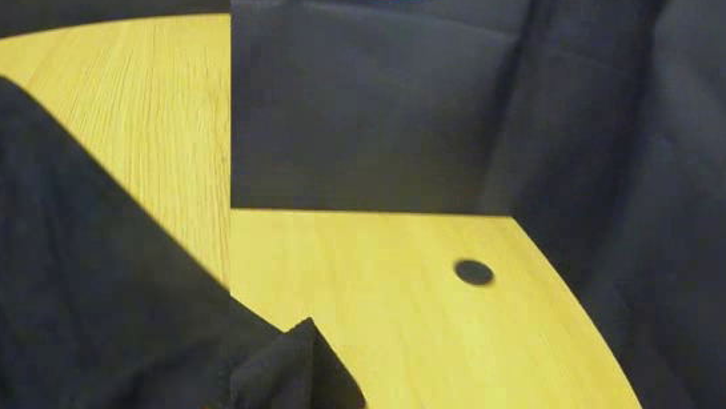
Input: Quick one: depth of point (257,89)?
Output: ~590 millimeters
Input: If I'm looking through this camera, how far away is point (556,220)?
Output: ~825 millimeters
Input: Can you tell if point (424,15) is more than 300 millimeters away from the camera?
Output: yes
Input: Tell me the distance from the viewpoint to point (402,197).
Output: ~727 millimeters
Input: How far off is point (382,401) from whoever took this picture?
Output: ~332 millimeters
